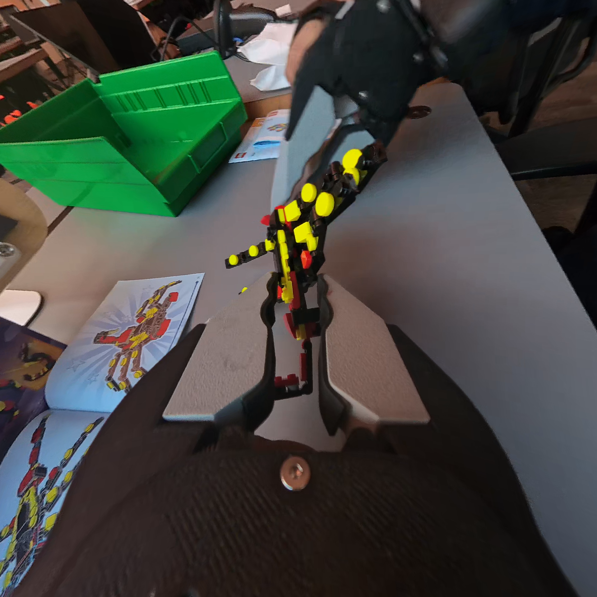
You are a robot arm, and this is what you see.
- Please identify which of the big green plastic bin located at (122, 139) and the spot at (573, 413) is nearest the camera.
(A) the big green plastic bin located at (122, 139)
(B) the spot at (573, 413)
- (B) the spot at (573, 413)
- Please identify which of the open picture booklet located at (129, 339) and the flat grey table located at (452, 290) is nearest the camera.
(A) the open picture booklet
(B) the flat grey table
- (B) the flat grey table
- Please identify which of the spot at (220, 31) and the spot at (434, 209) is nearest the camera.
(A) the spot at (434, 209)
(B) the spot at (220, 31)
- (A) the spot at (434, 209)
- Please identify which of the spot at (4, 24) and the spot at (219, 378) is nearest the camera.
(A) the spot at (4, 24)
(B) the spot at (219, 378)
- (B) the spot at (219, 378)
